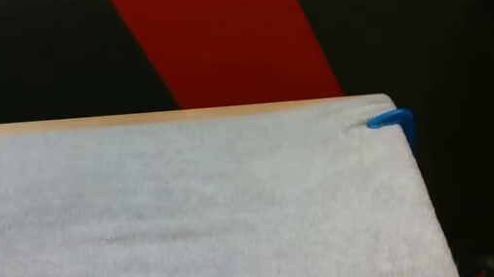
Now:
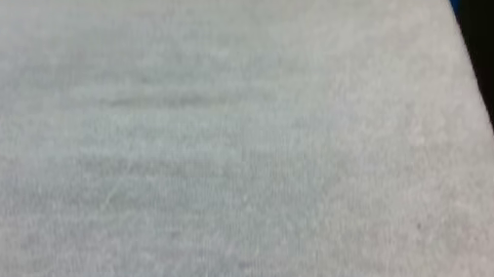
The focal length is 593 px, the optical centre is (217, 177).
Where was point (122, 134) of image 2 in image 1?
[119, 269]
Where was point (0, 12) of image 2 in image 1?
[5, 157]
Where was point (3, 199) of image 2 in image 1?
out of view
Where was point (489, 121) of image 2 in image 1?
[447, 246]
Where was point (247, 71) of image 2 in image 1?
[231, 205]
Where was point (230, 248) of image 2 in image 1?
out of view
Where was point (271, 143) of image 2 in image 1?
[256, 273]
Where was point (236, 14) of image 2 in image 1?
[219, 152]
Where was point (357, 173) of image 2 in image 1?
out of view
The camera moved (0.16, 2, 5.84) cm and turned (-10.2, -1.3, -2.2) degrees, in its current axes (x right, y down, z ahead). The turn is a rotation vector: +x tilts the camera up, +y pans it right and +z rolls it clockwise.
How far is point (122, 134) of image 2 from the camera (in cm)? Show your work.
In image 1: (119, 269)
Lens distortion: small
With the camera's turn undone = (119, 269) rotated by (10.2, 1.3, 2.2) degrees = (132, 159)
Disparity in y = 159 − 134 = 25 px
Pixels from centre = 159 − 177 = -18 px
Depth = (focal length × move down − pixels from centre × move ahead) / disparity = (593 × 2 − (-18) × 5.84) / 25 = (1186 − (-105.12)) / 25 = 1291.12 / 25 = 51.6 cm
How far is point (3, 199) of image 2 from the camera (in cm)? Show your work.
In image 1: out of view, so can't triangulate
Depth ≈ 47.2 cm
